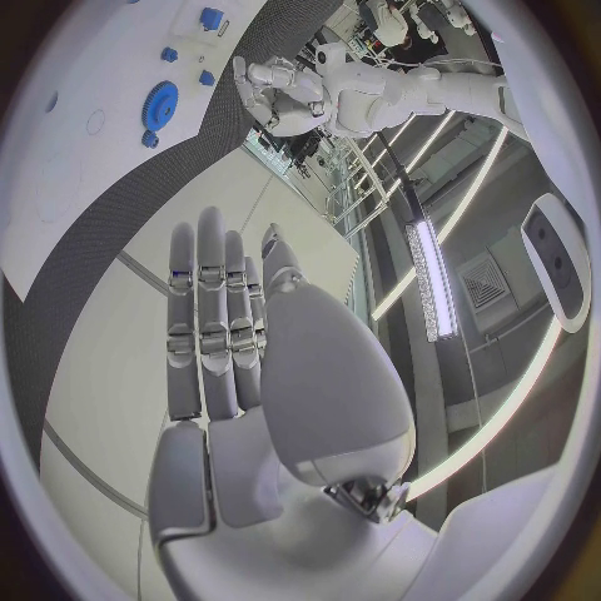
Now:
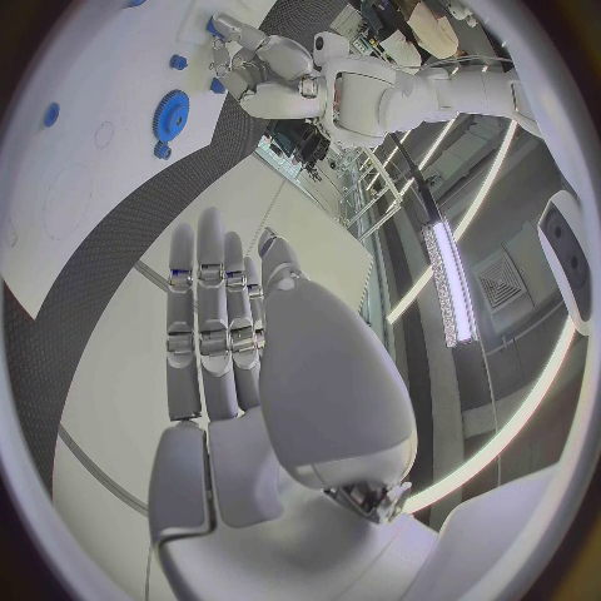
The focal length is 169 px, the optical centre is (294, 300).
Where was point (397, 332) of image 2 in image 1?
[382, 329]
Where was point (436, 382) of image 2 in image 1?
[419, 378]
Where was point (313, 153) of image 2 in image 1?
[302, 149]
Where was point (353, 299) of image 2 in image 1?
[338, 295]
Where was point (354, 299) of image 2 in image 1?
[340, 296]
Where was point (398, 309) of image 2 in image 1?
[383, 306]
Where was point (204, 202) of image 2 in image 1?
[192, 193]
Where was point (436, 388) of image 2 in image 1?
[419, 384]
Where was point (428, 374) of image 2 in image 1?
[412, 371]
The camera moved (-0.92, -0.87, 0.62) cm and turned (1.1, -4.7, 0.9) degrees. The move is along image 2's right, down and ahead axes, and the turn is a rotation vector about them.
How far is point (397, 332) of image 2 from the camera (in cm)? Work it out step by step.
Same point in image 1: (382, 329)
Lens distortion: too large to triangulate
Estimated depth ≈ 210.3 cm
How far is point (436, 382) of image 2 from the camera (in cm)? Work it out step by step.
Same point in image 1: (419, 378)
Lens distortion: too large to triangulate
Estimated depth ≈ 149.4 cm
